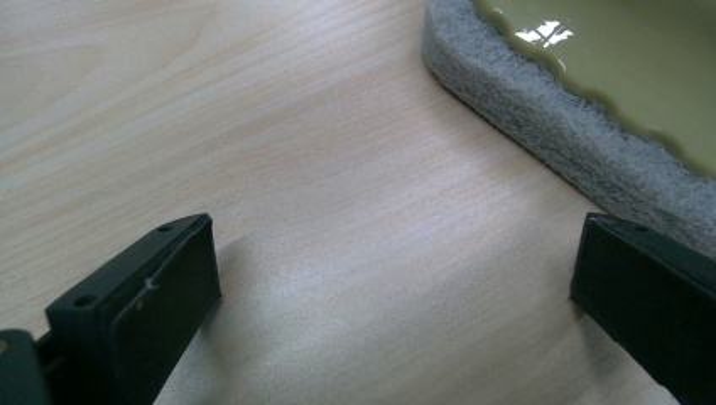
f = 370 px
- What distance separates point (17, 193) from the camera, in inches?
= 4
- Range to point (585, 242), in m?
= 0.08
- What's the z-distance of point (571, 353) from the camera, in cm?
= 9
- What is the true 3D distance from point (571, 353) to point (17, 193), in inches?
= 6
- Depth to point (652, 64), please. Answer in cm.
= 10
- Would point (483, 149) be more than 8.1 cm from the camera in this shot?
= yes
